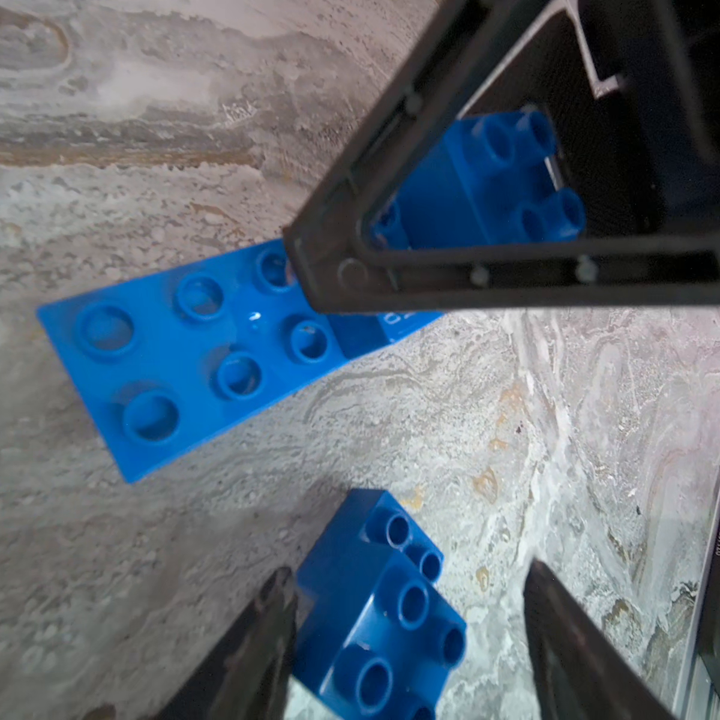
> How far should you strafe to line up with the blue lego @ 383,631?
Left: 7 millimeters
